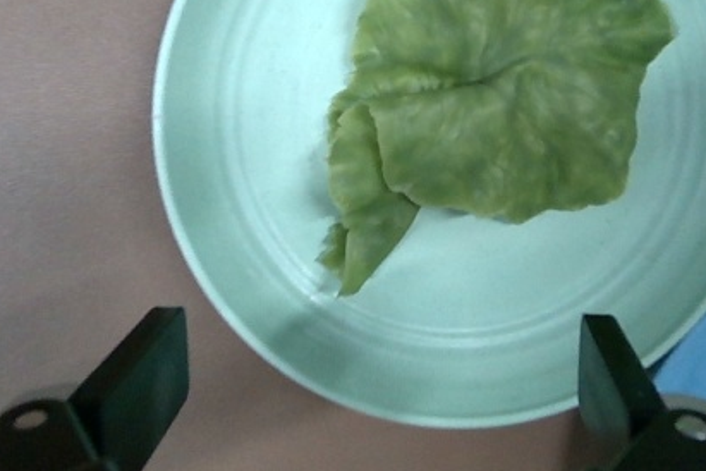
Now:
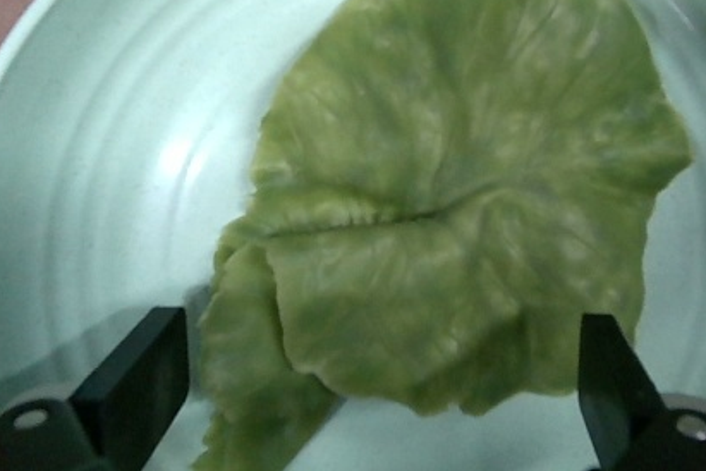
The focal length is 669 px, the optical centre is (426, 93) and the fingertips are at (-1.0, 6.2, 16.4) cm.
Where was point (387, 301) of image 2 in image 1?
[452, 141]
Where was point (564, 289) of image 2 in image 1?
[577, 131]
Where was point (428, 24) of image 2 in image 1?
out of view
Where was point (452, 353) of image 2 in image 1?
[499, 177]
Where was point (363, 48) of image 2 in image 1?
out of view
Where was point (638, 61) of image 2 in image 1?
out of view
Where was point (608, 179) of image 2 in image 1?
[609, 53]
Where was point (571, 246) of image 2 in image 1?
[582, 100]
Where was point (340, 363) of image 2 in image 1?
[421, 185]
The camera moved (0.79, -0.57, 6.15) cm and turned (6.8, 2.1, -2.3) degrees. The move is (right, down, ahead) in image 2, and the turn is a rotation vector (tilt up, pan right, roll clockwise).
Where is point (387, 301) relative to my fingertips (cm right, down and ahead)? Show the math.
Match in image 1: (452, 141)
Lens distortion: small
With the camera's turn undone = (452, 141) rotated by (-6.8, -2.1, 2.3) degrees = (424, 222)
Parallax in y = 222 − 301 = -79 px
Pixels from centre = 222 − 93 = 129 px
Depth = (focal length × move down − pixels from centre × move ahead) / parallax = (669 × (-0.57) − 129 × 6.15) / (-79) = (-381.33 − 793.35) / (-79) = -1174.68 / (-79) = 14.9 cm
Right of the camera = (x − centre x) × depth / focal length = (387 − 426) × 14.9 / 669 = -0.9 cm
Down from the camera = (y − centre y) × depth / focal length = (301 − 93) × 14.9 / 669 = 4.6 cm
From the fingertips = (right, down, depth) − fingertips = (-0.9, 4.6, 14.9) − (-1.0, 6.2, 16.4) = (0.1, -1.6, -1.5) cm
If I closed now, would that point be between the fingertips? maybe
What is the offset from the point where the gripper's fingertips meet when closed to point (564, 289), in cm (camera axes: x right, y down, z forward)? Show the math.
Match in image 1: (577, 131)
Lens distortion: small
With the camera's turn undone = (577, 131) rotated by (-6.8, -2.1, 2.3) degrees = (550, 217)
Parallax in y = 217 − 289 = -72 px
Pixels from centre = 217 − 93 = 124 px
Depth = (focal length × move down − pixels from centre × move ahead) / parallax = (669 × (-0.57) − 124 × 6.15) / (-72) = (-381.33 − 762.6) / (-72) = -1143.93 / (-72) = 15.9 cm
Right of the camera = (x − centre x) × depth / focal length = (564 − 426) × 15.9 / 669 = 3.3 cm
Down from the camera = (y − centre y) × depth / focal length = (289 − 93) × 15.9 / 669 = 4.7 cm
From the fingertips = (right, down, depth) − fingertips = (3.3, 4.7, 15.9) − (-1.0, 6.2, 16.4) = (4.3, -1.5, -0.5) cm
If I closed now, would that point be between the fingertips? maybe
